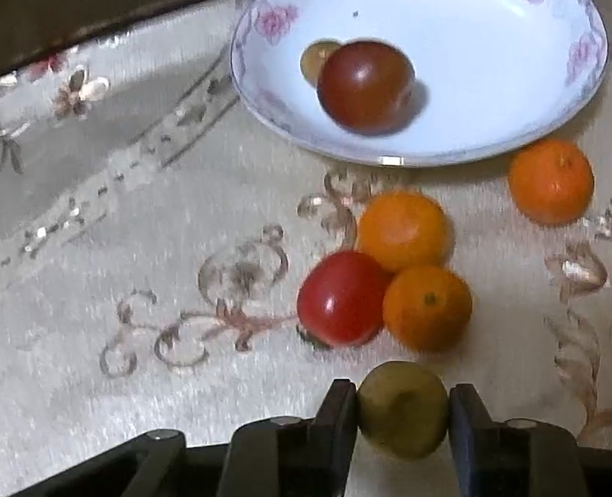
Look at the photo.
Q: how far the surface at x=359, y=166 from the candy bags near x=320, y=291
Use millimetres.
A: I don't see the candy bags anywhere in the frame.
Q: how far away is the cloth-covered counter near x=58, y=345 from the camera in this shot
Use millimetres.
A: ~225 mm
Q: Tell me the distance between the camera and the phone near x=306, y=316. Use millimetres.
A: I don't see any phone in this image.
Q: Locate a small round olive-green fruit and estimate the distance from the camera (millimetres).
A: x=402, y=409, 135 mm
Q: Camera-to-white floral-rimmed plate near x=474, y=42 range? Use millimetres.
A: ~274 mm
